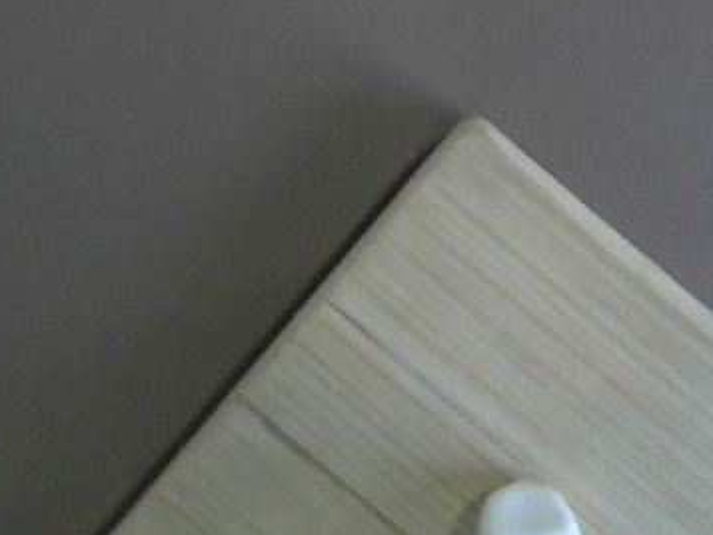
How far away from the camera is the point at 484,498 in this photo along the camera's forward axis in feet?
0.526

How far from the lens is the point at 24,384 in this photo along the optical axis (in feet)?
0.612

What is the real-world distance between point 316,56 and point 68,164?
0.051m

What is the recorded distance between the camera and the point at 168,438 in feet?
0.603

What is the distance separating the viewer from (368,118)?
17.2 cm

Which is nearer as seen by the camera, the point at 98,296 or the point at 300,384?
the point at 300,384

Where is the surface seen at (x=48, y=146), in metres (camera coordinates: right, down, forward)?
(-0.058, -0.023, 0.181)

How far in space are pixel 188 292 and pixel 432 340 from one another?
5.0 centimetres

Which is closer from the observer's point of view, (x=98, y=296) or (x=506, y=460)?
(x=506, y=460)

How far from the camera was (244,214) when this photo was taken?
177 mm

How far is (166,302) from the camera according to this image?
18.1cm

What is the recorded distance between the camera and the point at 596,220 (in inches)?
6.14

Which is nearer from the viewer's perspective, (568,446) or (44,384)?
(568,446)

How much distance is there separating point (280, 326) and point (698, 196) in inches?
3.24

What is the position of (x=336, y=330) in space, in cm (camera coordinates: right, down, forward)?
(-0.3, 1.1, 16.0)

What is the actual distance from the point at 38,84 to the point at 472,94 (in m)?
0.081

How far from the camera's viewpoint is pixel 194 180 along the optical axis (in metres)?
0.178

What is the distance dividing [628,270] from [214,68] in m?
0.085

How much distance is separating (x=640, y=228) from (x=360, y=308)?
0.055 metres

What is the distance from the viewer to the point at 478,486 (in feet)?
0.526

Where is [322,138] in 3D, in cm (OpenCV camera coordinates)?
(-0.6, -2.4, 17.4)
